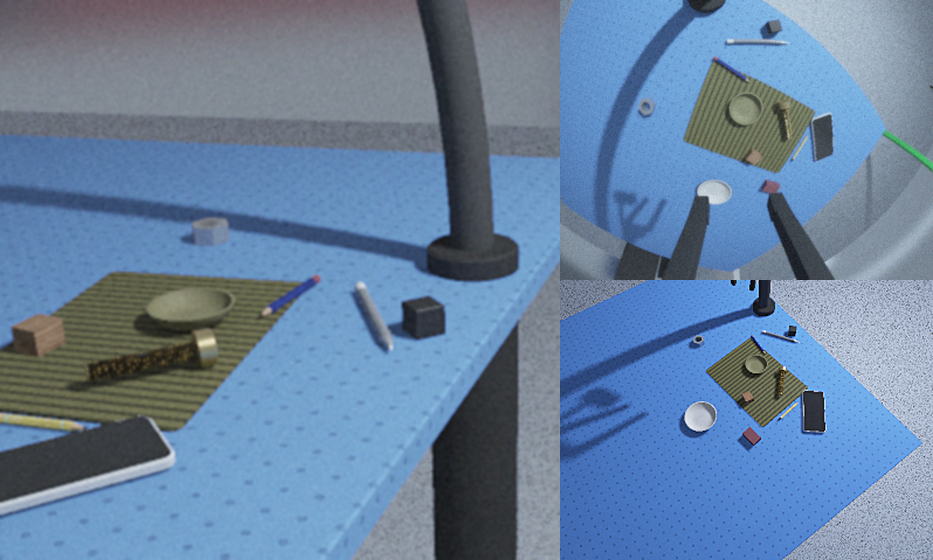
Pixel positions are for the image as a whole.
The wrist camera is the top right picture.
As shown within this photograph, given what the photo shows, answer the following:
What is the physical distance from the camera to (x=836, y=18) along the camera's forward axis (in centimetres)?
100.7

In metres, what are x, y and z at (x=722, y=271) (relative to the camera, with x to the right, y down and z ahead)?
(-0.209, 1.407, 1.348)

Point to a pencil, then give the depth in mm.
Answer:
(730, 68), 344 mm

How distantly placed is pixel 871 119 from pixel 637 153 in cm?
79.1

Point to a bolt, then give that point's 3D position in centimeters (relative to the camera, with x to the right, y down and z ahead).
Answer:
[784,106], at (9.2, -7.9, 37.8)

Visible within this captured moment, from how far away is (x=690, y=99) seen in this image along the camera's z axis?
370 mm

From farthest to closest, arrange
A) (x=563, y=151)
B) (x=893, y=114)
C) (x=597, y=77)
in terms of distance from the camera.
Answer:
(x=893, y=114), (x=563, y=151), (x=597, y=77)

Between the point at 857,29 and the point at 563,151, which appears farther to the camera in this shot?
the point at 857,29

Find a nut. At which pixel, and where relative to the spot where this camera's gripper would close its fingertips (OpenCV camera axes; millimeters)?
[645, 108], offset (-248, -124, 241)

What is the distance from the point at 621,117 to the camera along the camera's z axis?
0.354m

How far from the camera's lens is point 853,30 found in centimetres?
106.4

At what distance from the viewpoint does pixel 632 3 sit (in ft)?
0.758

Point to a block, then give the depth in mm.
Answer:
(753, 156), 433 mm

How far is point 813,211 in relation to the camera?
25.11 inches

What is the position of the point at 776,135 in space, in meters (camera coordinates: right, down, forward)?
(0.082, -0.012, 0.443)

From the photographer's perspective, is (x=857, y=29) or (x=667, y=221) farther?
(x=857, y=29)

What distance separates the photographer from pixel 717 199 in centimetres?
50.7

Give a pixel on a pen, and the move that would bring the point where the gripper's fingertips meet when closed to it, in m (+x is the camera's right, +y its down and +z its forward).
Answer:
(755, 41), offset (0.031, -0.263, 0.214)

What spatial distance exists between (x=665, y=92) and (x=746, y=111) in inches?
8.05

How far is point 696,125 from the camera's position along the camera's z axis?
39.8cm

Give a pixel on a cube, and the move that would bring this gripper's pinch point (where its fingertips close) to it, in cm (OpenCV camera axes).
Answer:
(774, 26), offset (7.3, -28.9, 18.9)

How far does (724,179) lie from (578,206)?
82.3 cm

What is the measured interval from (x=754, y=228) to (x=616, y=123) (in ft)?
2.119
